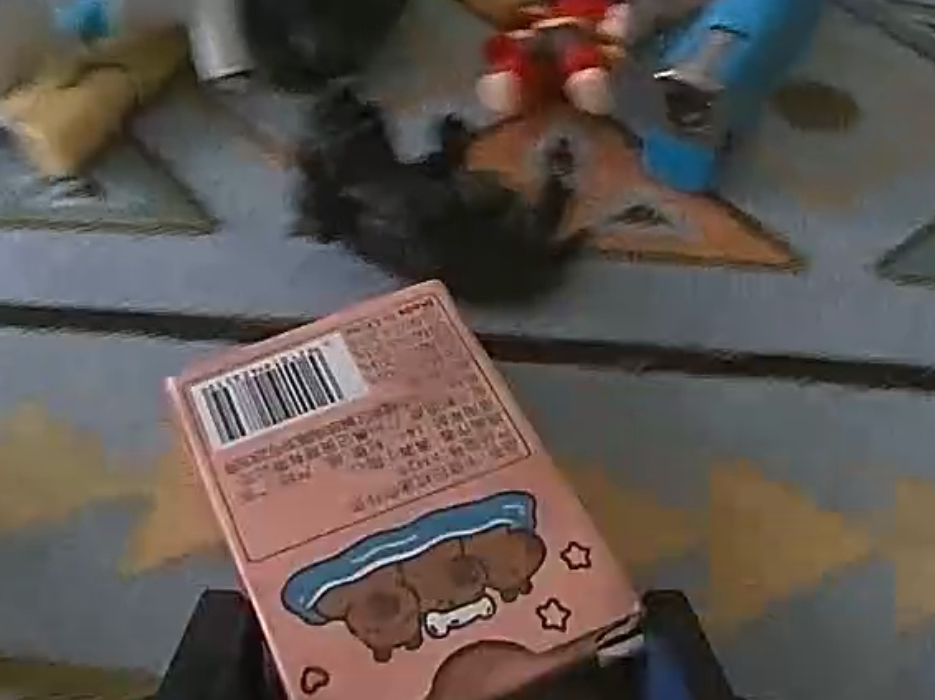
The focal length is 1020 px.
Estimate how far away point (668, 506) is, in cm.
13.7
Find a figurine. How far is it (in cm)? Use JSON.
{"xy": [423, 220], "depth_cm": 14.9}
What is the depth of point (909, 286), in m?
0.159
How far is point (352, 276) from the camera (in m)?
0.163
